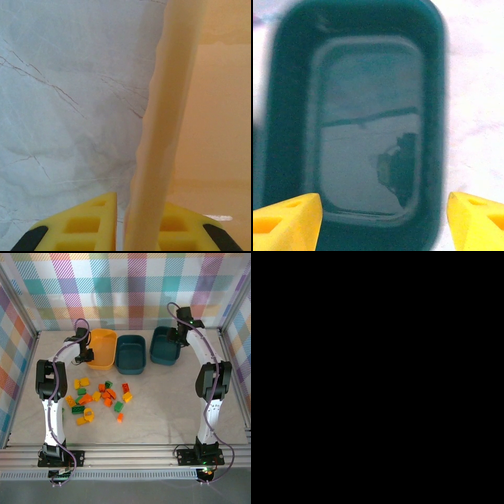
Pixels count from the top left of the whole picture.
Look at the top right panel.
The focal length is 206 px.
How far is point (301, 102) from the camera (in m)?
0.24
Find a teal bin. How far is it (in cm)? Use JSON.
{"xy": [288, 104], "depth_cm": 22.4}
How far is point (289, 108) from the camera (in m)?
0.23
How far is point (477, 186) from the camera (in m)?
0.22
